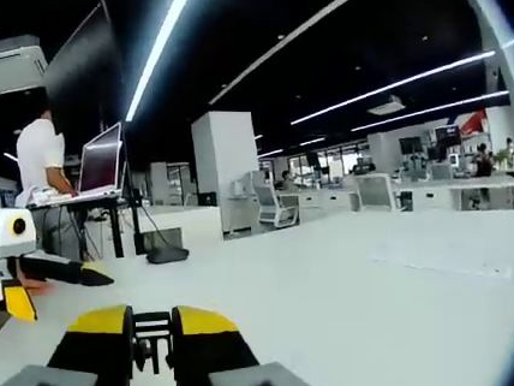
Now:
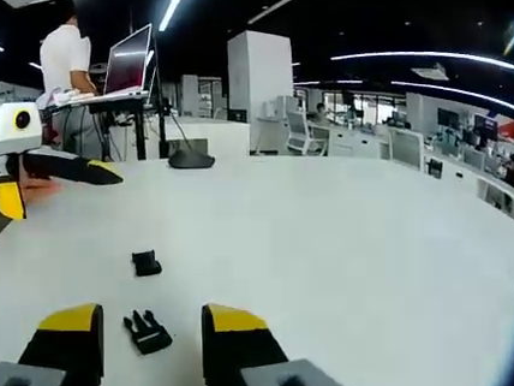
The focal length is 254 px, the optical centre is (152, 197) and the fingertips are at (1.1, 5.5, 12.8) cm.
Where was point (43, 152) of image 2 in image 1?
[38, 256]
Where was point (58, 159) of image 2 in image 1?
[53, 263]
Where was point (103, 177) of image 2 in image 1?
[96, 279]
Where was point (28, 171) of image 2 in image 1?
[25, 273]
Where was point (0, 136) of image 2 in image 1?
[0, 241]
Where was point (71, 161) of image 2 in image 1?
[65, 265]
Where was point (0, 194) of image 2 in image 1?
[8, 297]
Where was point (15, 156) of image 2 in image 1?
[13, 260]
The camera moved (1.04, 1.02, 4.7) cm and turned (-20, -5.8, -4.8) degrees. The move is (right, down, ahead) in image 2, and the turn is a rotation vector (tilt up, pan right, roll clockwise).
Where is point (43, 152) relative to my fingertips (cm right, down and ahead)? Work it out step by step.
Match in image 1: (38, 256)
Lens distortion: too large to triangulate
Depth by eye: about 30.7 cm
Right of the camera: about -14.2 cm
Down from the camera: about -6.0 cm
Offset = (right, down, depth) - fingertips = (-14.2, -6.0, 30.7) - (1.1, 5.5, 12.8) = (-15.3, -11.5, 17.9) cm
Between the fingers? no
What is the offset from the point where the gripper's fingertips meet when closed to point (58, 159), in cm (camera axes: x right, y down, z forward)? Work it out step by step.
Match in image 1: (53, 263)
Lens distortion: too large to triangulate
Depth by eye: about 30.1 cm
Right of the camera: about -11.9 cm
Down from the camera: about -4.8 cm
Offset = (right, down, depth) - fingertips = (-11.9, -4.8, 30.1) - (1.1, 5.5, 12.8) = (-13.0, -10.3, 17.3) cm
Between the fingers? no
